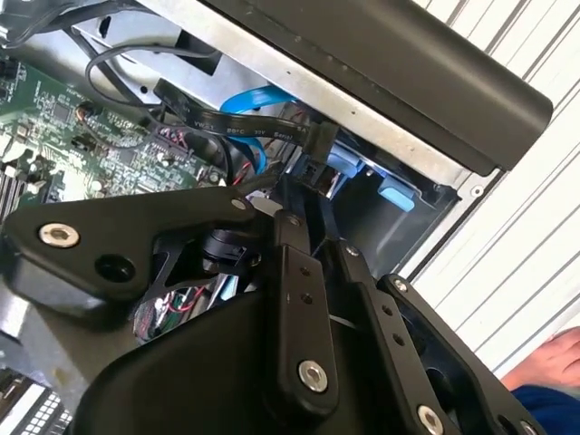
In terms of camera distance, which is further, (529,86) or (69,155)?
(69,155)

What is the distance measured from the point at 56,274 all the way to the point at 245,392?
0.040m

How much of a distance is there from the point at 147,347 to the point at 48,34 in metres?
0.311

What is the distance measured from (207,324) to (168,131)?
0.243 meters

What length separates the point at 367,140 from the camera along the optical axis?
0.141 m

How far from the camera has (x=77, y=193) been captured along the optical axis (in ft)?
1.038

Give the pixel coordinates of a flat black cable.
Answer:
[227,127]

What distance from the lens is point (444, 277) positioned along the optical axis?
1.189ft

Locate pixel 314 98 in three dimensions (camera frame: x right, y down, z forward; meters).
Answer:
(0.010, -0.044, 0.135)

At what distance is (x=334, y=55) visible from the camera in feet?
0.419

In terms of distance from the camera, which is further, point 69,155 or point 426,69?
point 69,155

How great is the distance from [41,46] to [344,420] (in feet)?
1.117

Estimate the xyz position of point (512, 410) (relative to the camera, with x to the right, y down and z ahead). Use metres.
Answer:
(0.052, 0.045, 0.082)

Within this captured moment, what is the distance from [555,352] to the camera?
1.685 feet

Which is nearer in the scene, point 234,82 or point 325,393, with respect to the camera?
point 325,393

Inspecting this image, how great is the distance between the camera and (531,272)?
353 millimetres

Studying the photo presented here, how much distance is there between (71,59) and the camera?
0.282 meters

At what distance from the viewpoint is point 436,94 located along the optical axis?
5.22 inches

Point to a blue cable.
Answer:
(258, 97)
